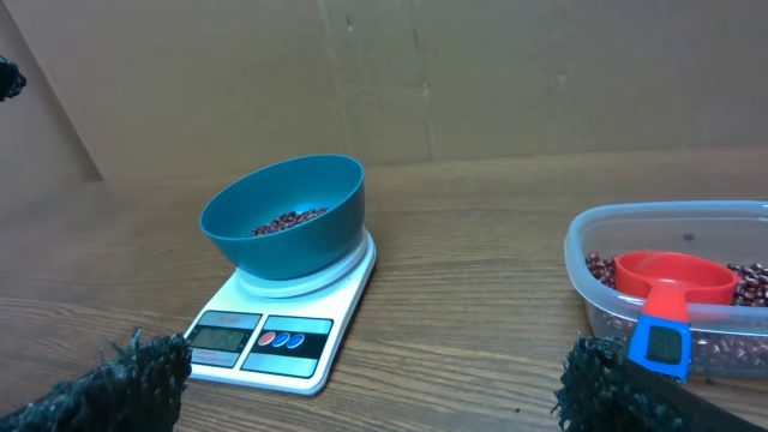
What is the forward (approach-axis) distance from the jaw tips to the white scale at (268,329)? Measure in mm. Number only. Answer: 200
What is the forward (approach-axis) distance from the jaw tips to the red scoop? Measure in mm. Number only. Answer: 125
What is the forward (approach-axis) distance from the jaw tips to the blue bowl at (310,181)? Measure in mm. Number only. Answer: 369
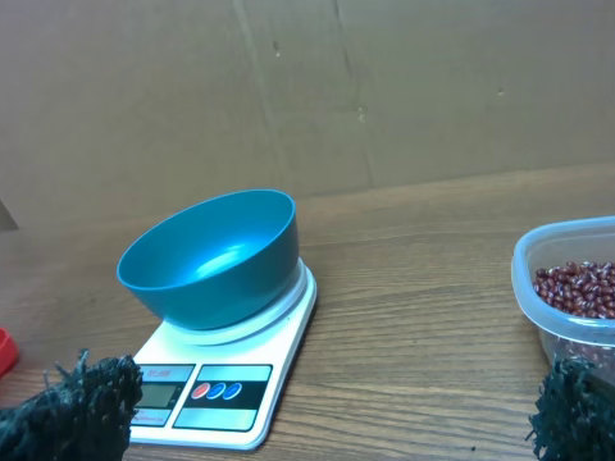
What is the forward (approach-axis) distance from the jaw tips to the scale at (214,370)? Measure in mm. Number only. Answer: 191
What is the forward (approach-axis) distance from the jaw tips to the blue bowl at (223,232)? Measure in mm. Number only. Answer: 350
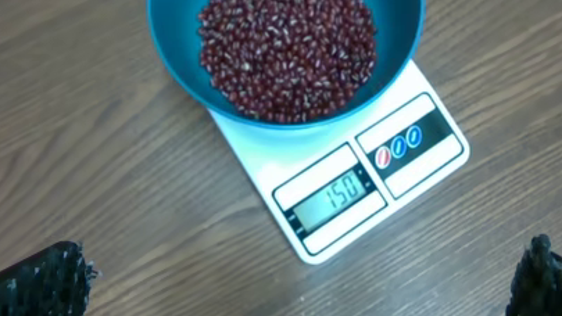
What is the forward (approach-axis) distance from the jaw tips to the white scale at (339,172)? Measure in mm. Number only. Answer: 204
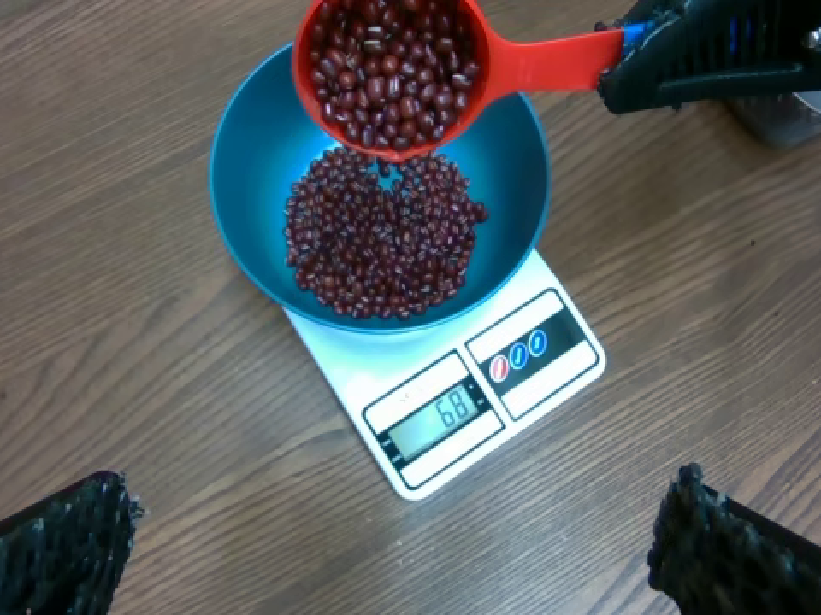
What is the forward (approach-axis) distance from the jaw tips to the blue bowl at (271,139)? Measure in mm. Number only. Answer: 250
